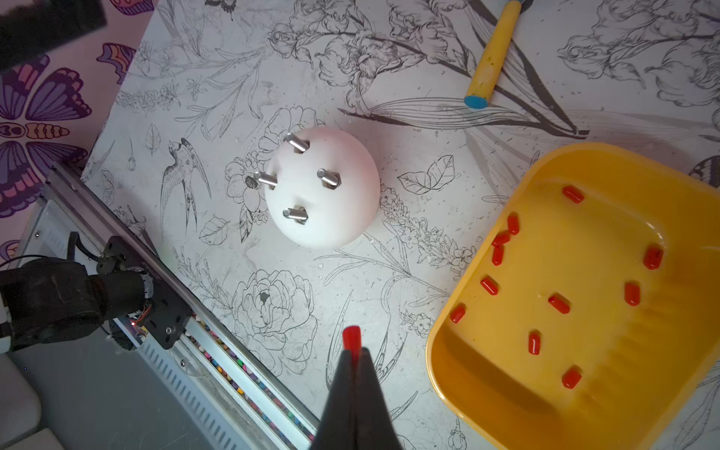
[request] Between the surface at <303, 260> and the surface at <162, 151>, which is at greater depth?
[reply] the surface at <162, 151>
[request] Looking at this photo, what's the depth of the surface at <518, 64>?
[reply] about 11.0 inches
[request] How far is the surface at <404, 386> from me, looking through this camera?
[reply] about 11.7 inches
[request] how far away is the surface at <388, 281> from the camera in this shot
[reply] about 12.1 inches
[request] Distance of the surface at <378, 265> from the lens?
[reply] about 12.3 inches
